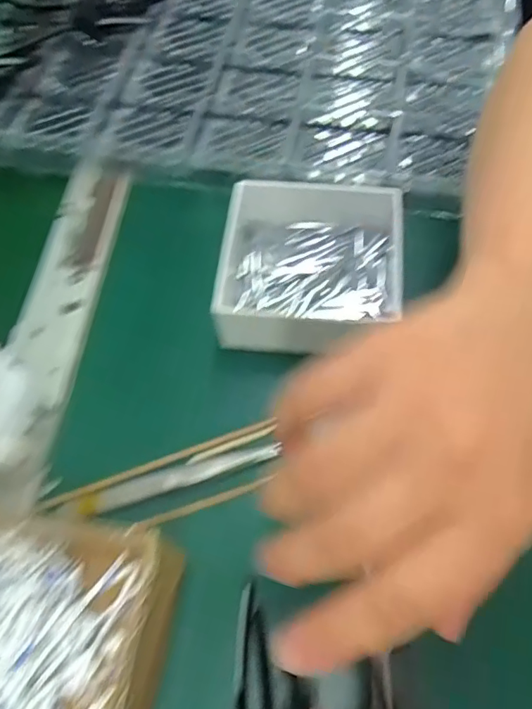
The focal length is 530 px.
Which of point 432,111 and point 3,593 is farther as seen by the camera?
point 432,111

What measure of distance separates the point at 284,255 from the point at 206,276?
67 millimetres

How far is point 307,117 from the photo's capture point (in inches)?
15.12

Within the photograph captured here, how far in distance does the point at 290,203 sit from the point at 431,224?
9.5cm

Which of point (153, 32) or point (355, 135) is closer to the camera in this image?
point (355, 135)

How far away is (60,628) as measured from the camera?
0.838 ft

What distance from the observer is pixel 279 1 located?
447 millimetres

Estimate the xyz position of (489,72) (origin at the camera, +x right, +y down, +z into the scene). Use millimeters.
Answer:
(173, -218, 391)

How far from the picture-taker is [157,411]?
407mm

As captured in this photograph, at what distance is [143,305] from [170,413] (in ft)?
0.27

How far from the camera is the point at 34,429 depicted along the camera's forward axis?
11.37 inches

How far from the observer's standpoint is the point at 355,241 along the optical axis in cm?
34.8

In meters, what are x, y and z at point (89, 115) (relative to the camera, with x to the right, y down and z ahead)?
(-0.130, -0.180, 0.396)

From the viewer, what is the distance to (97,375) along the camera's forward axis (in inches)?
15.63

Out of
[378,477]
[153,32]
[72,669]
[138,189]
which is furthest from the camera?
[153,32]

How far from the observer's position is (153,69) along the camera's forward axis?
419 millimetres

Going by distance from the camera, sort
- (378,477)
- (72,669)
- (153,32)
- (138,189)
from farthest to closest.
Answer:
(153,32), (138,189), (72,669), (378,477)

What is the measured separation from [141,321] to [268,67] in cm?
22.5

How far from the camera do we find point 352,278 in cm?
33.9

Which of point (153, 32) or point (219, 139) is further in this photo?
point (153, 32)

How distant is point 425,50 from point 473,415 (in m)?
0.36

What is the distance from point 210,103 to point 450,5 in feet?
0.73

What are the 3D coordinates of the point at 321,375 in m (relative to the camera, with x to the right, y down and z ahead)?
(0.019, 0.007, 0.178)
